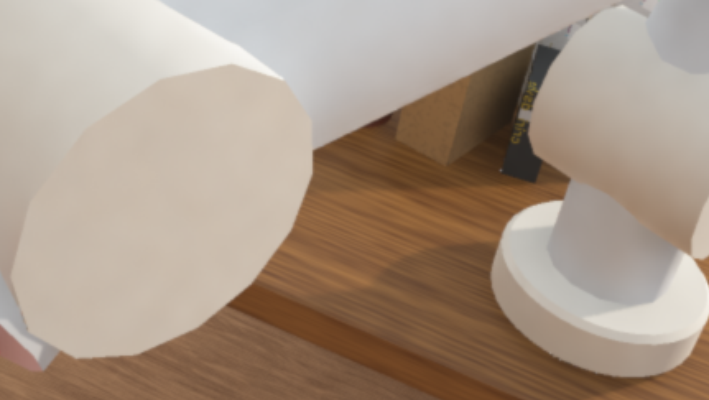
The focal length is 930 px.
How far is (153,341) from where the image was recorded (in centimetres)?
31.7

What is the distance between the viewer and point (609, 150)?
0.498m

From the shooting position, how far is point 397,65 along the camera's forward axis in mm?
332

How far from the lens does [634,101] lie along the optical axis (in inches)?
19.22

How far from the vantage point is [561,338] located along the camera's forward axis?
0.546 m

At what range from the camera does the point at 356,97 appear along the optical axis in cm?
32.9

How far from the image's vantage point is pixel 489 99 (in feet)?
2.355

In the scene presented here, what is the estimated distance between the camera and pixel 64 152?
24.9 cm
